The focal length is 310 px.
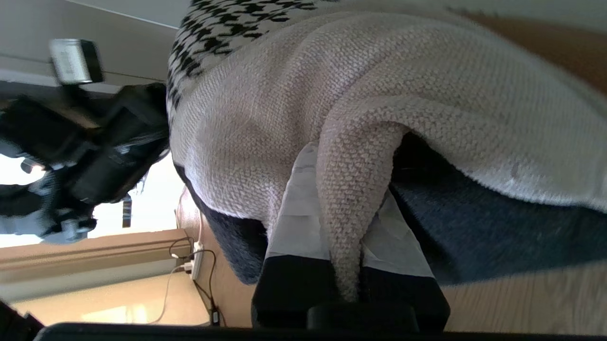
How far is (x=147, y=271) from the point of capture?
63.01 inches

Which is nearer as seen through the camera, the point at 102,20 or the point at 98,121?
the point at 98,121

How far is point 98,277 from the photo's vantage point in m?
1.454

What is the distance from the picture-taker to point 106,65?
439 millimetres

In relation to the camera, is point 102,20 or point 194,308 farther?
point 194,308

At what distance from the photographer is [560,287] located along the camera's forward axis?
381 mm

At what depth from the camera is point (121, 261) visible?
151.2cm

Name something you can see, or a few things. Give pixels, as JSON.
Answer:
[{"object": "cream cushion", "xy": [379, 71]}]

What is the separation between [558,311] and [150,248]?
165.5 cm

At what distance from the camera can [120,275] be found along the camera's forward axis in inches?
59.52

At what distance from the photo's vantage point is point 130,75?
0.460 metres

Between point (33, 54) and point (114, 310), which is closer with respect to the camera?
point (33, 54)

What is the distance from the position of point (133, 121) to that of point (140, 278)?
1605 millimetres

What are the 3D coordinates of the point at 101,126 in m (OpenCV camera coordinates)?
(-0.187, -0.041, 0.279)

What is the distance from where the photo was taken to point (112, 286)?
153.5cm

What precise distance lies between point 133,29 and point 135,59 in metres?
0.042

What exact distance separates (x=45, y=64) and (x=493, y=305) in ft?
2.285

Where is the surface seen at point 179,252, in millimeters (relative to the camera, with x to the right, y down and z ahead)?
(-721, 457, 1740)
